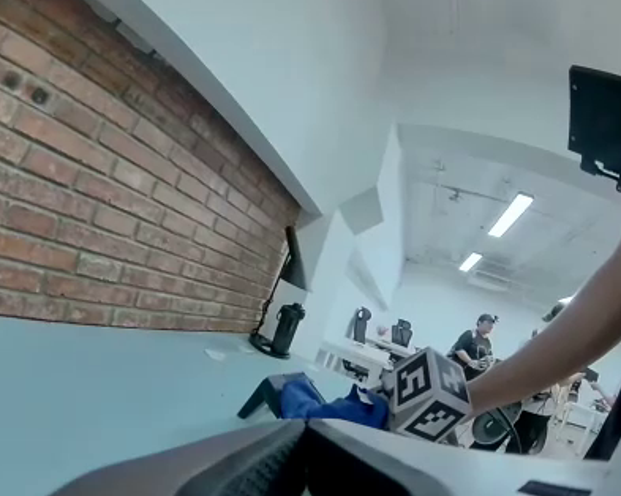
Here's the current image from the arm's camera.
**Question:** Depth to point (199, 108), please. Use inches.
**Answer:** Approximately 25.2 in

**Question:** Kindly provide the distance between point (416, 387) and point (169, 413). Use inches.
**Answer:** Approximately 14.4 in

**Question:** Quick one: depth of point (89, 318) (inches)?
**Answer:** Approximately 17.3 in

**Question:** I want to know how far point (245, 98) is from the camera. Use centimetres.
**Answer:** Approximately 61.9 cm

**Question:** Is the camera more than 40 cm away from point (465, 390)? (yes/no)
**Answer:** No

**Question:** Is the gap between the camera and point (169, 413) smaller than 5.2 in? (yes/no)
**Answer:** No

